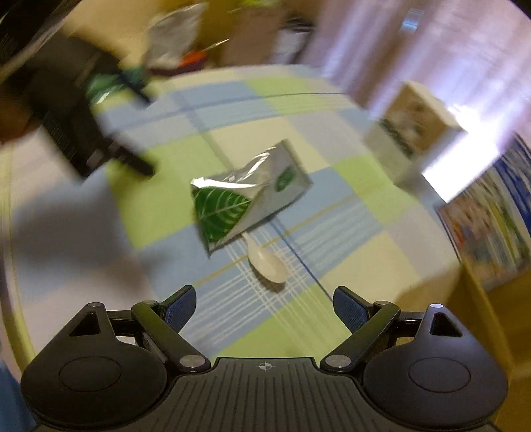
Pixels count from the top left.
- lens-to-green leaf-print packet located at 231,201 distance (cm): 26.7
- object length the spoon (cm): 5.9
